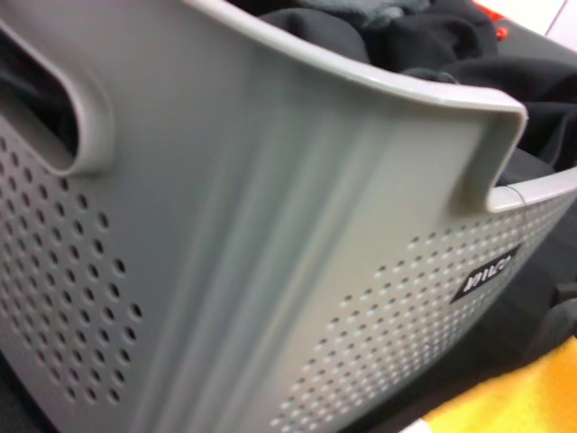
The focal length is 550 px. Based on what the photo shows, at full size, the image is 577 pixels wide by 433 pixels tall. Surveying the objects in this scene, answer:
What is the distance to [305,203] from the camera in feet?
0.42

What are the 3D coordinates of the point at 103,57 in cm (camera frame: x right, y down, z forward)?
(-4.5, -4.1, 14.0)

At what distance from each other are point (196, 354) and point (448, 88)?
0.10 m

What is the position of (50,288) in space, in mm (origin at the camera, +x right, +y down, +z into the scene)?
(-81, 24, 193)

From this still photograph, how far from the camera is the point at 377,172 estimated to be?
132 millimetres

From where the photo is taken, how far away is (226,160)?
127 mm

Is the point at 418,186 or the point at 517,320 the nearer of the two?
the point at 418,186

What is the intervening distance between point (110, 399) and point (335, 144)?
12.3cm

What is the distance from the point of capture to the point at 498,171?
0.509ft

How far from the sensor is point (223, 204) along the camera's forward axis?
13.2 cm

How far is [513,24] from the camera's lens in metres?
0.40

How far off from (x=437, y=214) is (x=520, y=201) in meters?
0.04

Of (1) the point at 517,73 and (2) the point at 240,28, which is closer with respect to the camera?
(2) the point at 240,28

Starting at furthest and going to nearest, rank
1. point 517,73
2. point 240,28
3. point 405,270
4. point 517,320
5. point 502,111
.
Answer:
1. point 517,320
2. point 517,73
3. point 405,270
4. point 502,111
5. point 240,28

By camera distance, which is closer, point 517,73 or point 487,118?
point 487,118

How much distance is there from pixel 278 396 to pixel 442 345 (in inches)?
5.83

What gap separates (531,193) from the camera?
197 mm

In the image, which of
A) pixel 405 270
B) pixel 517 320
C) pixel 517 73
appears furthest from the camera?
pixel 517 320

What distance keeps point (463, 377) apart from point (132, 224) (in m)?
0.26

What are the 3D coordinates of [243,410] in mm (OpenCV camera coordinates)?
(-12, 61, 175)

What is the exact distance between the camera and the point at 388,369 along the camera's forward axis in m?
0.25

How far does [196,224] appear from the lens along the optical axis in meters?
0.14
